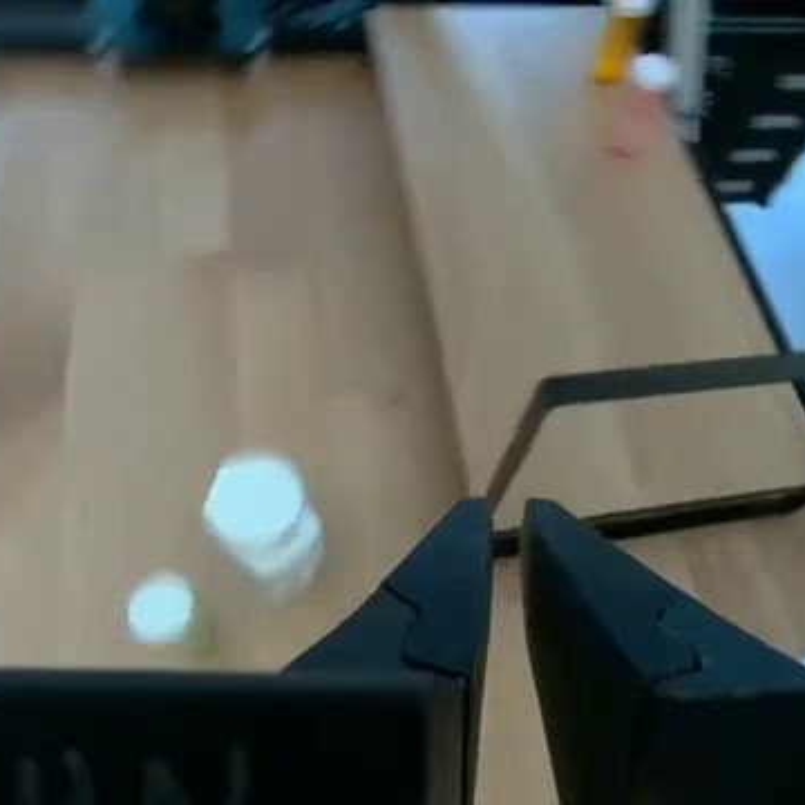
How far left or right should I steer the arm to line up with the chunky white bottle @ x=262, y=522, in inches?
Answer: Left: 3.3 in
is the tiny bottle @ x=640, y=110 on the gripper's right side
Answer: Yes
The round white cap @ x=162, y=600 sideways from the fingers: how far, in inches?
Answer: Left: 5.0 in
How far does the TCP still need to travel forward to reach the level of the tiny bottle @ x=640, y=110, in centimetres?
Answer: 40.3 cm
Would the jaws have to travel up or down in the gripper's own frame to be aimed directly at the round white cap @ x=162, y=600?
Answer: Down
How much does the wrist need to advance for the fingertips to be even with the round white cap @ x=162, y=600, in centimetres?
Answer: 16.0 cm
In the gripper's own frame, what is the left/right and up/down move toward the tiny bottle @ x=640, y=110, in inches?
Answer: Right: 4.6 in / up: 3.0 in
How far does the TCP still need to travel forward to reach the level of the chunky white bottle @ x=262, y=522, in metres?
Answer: 0.171 m
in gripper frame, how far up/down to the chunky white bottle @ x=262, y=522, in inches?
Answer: Down: 3.7 in
